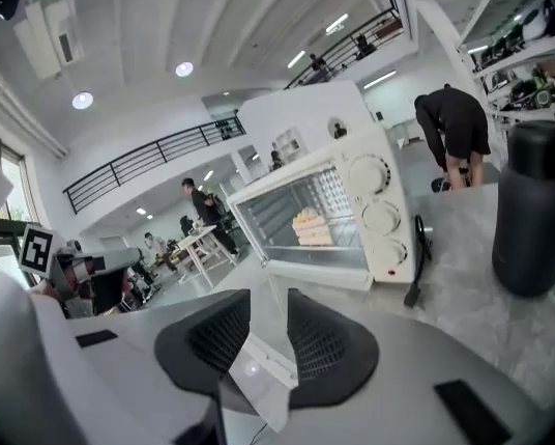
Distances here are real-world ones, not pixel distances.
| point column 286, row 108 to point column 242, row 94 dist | 3.66m. |
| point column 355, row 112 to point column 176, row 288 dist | 5.28m. |
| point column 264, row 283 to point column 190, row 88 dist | 6.70m. |
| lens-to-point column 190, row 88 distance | 3.93m. |
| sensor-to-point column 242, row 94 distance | 5.56m. |
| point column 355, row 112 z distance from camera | 2.71m. |
